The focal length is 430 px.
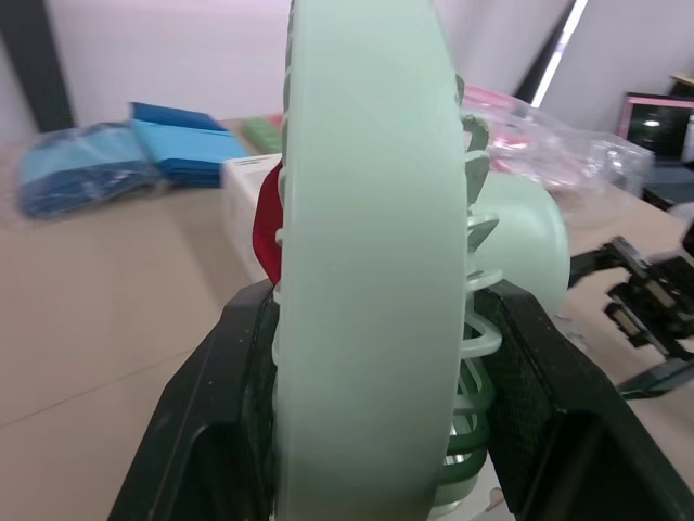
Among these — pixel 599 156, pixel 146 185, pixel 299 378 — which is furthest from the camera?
pixel 599 156

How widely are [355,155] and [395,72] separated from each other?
1.5 centimetres

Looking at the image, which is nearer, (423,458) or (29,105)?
(423,458)

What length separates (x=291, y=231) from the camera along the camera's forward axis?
5.8 cm

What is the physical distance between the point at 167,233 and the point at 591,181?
57.9 cm

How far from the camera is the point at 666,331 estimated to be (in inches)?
11.31

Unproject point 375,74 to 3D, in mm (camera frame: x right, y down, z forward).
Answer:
(4, -27, 62)

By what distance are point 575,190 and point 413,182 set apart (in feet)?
2.023

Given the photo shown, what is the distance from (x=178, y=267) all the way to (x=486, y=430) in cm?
36.4

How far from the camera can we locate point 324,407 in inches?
2.27

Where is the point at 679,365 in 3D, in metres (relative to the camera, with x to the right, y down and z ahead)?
(0.223, 0.070, 0.280)

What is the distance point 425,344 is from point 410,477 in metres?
0.020

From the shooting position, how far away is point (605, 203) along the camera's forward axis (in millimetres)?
624

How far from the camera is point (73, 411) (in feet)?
0.890

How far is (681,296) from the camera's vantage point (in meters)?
0.276

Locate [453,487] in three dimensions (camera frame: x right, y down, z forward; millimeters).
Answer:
(18, 38, 71)

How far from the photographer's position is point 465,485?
0.073 m

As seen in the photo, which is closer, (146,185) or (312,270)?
(312,270)

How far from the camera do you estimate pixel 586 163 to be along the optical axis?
624mm

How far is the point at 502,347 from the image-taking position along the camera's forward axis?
0.227ft

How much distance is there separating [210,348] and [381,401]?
0.028 meters

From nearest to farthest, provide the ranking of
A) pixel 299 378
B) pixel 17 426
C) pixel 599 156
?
1. pixel 299 378
2. pixel 17 426
3. pixel 599 156

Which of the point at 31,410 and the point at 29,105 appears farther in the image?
the point at 29,105
